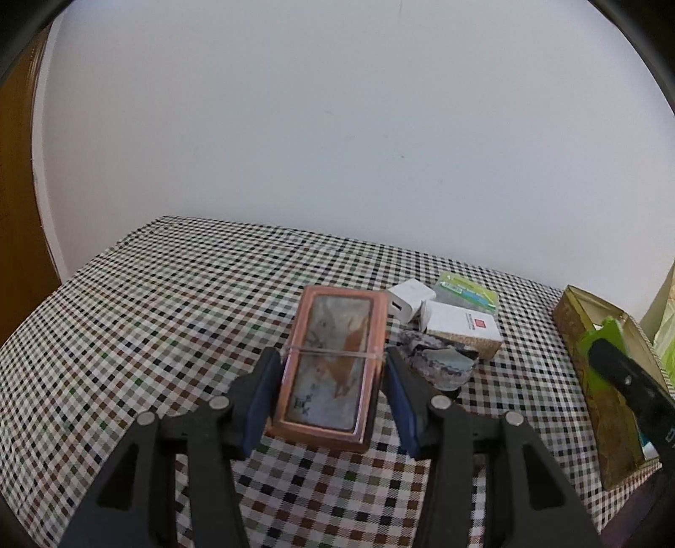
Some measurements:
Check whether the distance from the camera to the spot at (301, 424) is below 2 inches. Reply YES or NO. NO
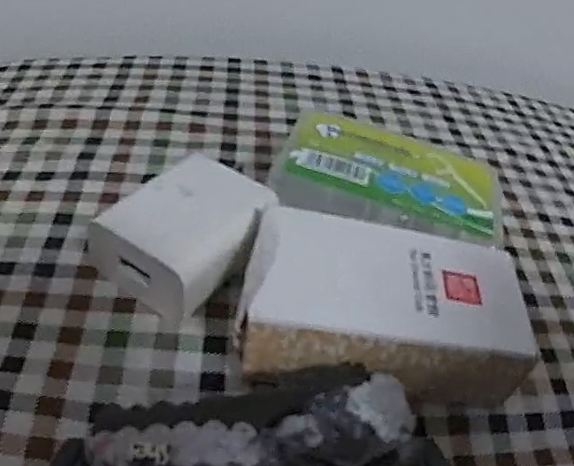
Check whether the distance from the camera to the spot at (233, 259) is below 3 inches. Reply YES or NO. NO
